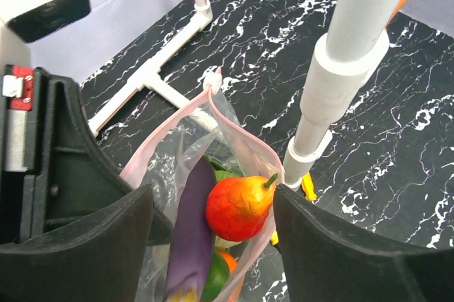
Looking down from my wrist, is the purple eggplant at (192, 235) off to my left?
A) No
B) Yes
B

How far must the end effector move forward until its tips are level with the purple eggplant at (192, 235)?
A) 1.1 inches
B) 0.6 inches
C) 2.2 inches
B

